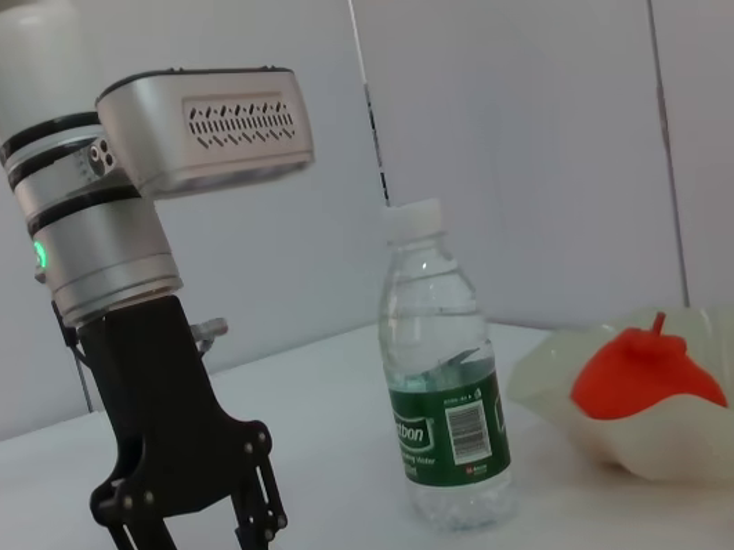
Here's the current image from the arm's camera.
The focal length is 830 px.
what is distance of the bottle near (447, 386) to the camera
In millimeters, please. About 433 mm
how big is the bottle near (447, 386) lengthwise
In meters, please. About 0.173 m
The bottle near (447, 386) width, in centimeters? About 5.8 cm
